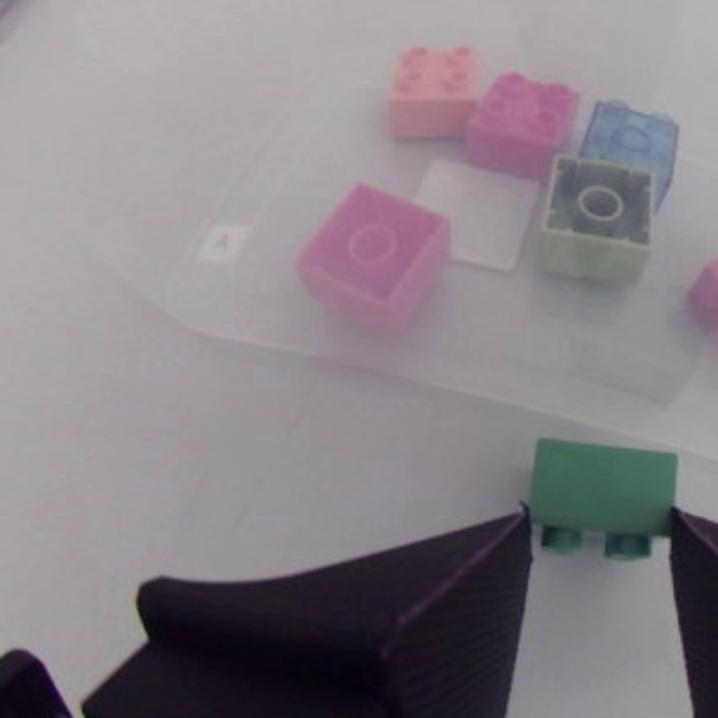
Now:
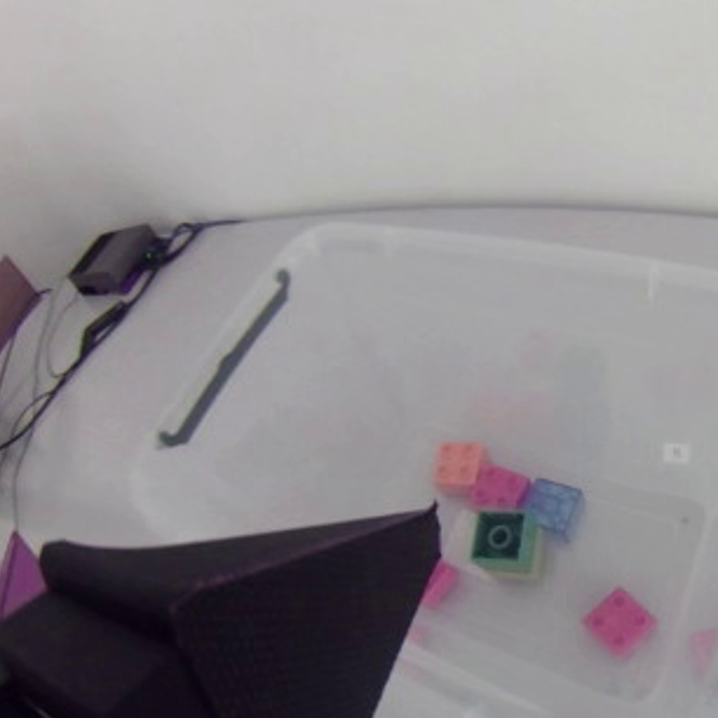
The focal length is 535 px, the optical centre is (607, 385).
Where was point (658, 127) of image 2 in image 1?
out of view
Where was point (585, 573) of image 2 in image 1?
[690, 258]
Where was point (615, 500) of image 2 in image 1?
[704, 159]
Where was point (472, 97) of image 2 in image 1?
out of view
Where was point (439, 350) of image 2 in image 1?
out of view
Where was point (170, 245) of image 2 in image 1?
out of view
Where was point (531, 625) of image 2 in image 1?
[614, 352]
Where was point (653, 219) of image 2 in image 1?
out of view
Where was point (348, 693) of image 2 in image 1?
on the gripper
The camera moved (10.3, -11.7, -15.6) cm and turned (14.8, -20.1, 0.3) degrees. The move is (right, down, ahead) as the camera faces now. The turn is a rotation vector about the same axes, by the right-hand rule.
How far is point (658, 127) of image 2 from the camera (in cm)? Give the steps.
Match in image 1: out of view, so can't triangulate
Estimated depth ≈ 44.9 cm
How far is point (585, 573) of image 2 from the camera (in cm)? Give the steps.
Match in image 1: (690, 258)
Lens distortion: too large to triangulate
Estimated depth ≈ 31.9 cm
